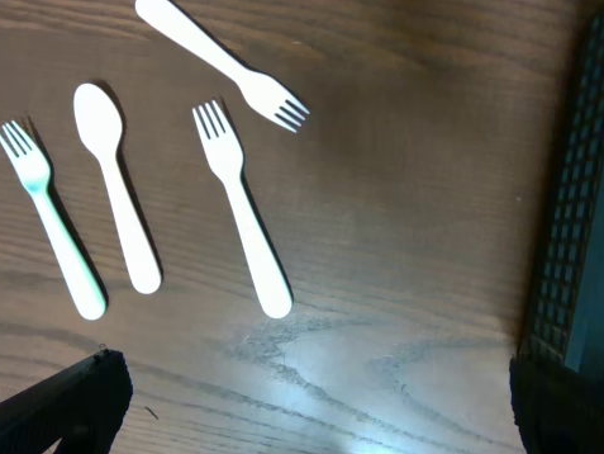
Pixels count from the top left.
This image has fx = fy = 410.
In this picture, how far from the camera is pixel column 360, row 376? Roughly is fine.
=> That's 30 centimetres.
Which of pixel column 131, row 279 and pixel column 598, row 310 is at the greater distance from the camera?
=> That would be pixel column 131, row 279.
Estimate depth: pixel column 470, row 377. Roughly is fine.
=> Close to 29 centimetres.
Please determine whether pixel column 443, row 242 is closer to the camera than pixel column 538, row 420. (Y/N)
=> N
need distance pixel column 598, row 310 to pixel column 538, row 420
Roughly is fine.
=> Best guess: 24 centimetres.
